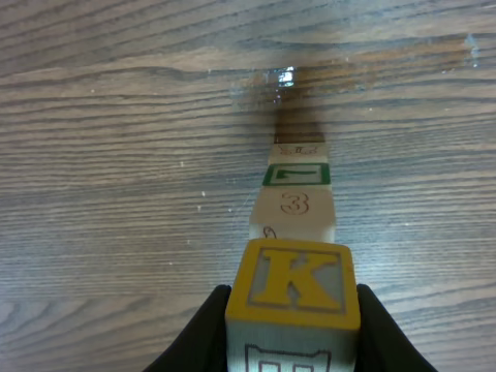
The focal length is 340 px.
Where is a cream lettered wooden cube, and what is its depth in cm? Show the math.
Position in the image: (292, 315)
Edge pixels: (227, 305), (358, 305)
Apparent size = 358 - 227 = 131 px
Physical size ≈ 3.0 cm
Depth = focal length * physical size / apparent size = 340 * 3.0 / 131 = 7.8 cm
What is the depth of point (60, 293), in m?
0.256
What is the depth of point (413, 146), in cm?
19.1
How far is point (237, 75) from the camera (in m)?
0.184
